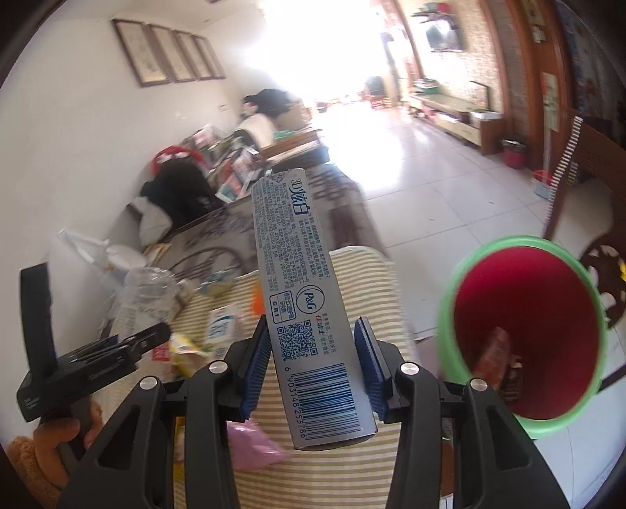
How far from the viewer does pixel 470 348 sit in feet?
0.999

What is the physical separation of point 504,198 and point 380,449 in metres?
1.868

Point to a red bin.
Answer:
(524,333)

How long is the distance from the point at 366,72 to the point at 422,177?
3.564m

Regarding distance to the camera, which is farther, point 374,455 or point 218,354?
point 218,354

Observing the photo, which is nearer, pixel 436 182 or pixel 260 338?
pixel 260 338

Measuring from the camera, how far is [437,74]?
2.222 metres

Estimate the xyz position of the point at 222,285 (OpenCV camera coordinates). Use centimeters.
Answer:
(-17.8, 4.2, 44.8)

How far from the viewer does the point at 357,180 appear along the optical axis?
2.147 meters

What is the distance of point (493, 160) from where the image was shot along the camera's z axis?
1.643 meters

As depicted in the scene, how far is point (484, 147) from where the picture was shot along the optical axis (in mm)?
1699

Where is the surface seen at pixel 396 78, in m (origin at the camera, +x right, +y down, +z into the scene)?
(1.604, -3.583, 3.437)

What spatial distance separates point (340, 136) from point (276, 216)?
367.0 centimetres

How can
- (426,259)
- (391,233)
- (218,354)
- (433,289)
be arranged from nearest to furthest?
(218,354) → (433,289) → (426,259) → (391,233)

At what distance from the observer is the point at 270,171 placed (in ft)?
6.319

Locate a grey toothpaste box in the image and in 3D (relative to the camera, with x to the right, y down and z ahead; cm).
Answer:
(301, 294), at (-0.6, 1.5, 11.9)

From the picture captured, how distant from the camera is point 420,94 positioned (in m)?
2.609

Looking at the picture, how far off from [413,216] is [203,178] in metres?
1.321

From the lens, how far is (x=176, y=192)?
90.1cm
